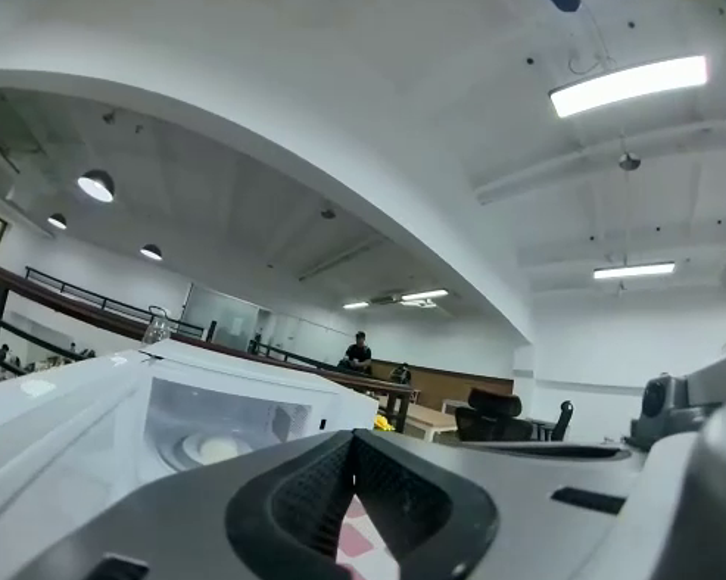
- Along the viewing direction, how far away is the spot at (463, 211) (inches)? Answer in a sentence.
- In camera coordinates, the spot at (463, 211) has a depth of 96 in.
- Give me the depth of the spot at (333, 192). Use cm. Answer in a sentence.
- The spot at (333, 192) sits 153 cm from the camera.
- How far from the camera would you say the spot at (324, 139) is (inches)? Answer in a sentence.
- The spot at (324, 139) appears at a camera distance of 56 in.
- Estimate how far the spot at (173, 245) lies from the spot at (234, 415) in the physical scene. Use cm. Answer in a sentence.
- A straight line from the spot at (234, 415) to the spot at (173, 245) would be 547 cm long.
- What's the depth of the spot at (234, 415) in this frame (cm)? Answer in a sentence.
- The z-distance from the camera to the spot at (234, 415) is 48 cm.
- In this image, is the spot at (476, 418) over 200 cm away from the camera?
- no
